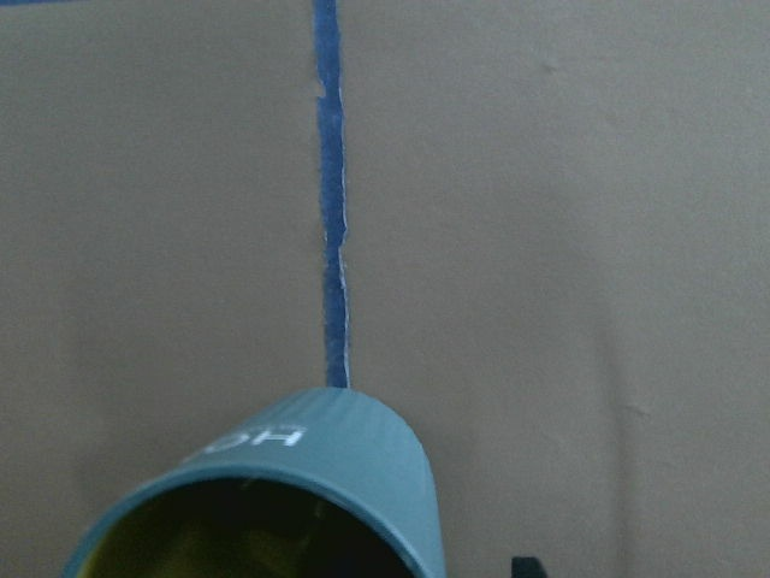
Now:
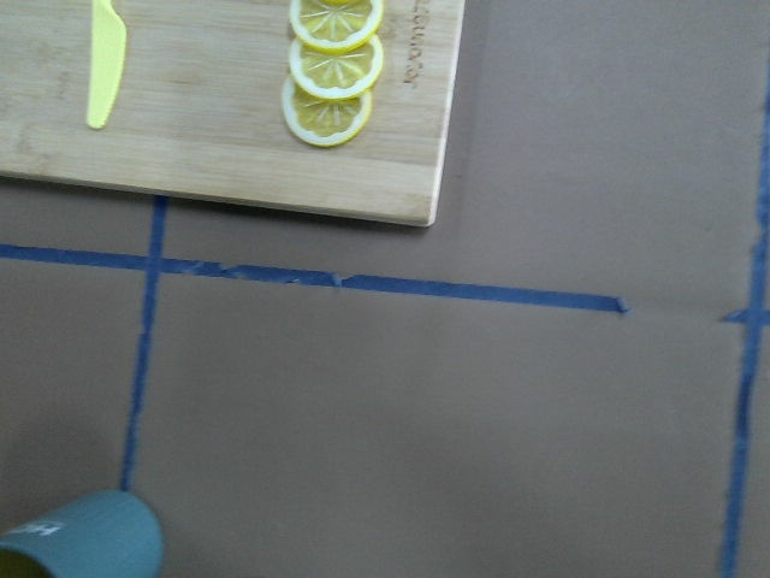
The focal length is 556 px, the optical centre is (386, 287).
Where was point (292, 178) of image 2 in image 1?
out of view
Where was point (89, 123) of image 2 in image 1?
out of view
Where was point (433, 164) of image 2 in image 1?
out of view
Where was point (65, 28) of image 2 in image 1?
out of view
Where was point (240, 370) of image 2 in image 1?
[519, 137]
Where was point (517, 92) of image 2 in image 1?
out of view
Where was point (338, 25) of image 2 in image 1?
out of view
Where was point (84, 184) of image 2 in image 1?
out of view
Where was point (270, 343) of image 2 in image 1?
[569, 79]
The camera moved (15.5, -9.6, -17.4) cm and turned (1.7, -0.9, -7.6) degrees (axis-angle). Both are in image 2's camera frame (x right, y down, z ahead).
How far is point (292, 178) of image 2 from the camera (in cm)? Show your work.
Same point in image 1: out of view, so can't triangulate
Estimated depth ≈ 36.0 cm
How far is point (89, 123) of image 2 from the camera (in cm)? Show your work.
Same point in image 1: out of view, so can't triangulate
Estimated depth ≈ 37.0 cm
